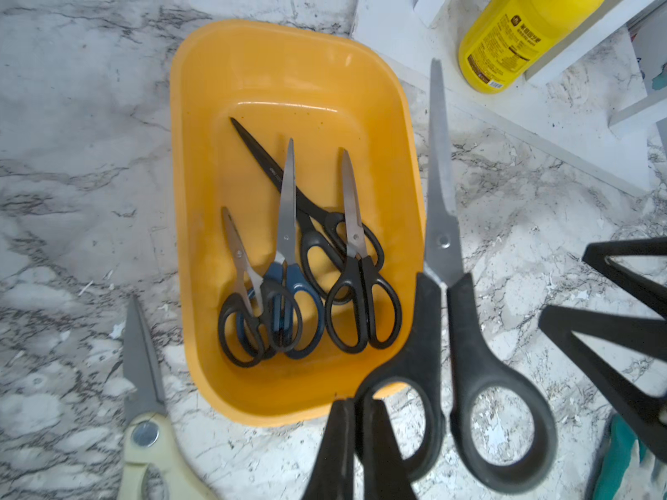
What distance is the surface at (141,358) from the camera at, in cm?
20.8 centimetres
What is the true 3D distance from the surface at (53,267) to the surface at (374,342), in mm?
232 millimetres
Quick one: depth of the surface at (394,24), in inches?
11.9 inches
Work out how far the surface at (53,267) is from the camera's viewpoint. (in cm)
20.6 centimetres
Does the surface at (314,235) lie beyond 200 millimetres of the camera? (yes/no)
yes
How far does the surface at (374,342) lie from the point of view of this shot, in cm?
22.0 centimetres
